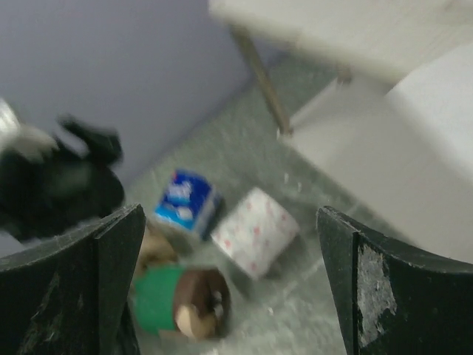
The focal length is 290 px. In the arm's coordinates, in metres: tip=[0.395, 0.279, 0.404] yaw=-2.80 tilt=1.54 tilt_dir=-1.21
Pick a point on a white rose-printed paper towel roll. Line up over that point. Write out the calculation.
White rose-printed paper towel roll: pixel (256, 232)
Where the gripper would land: (354, 330)
Offset right in the picture ≈ -0.109 m
Offset up in the picture ≈ 0.135 m
Picture right, in the arm's axes = (cos(yaw), sin(yaw)) = (cos(-2.80), sin(-2.80)) = (-0.942, -0.335)
Picture up, in the arm's axes = (-sin(yaw), cos(yaw)) = (0.335, -0.942)
Move = offset right * picture right + offset up * picture up = -0.109 * (-0.942, -0.335) + 0.135 * (0.335, -0.942) = (0.148, -0.091) m
Goal = tip + move = (0.395, 0.279) + (0.148, -0.091) = (0.543, 0.188) m
Distance to move = sqrt(0.148^2 + (-0.091)^2) = 0.174 m
Lined up to begin with (within 0.02 m)? 0.174 >= 0.02, so no
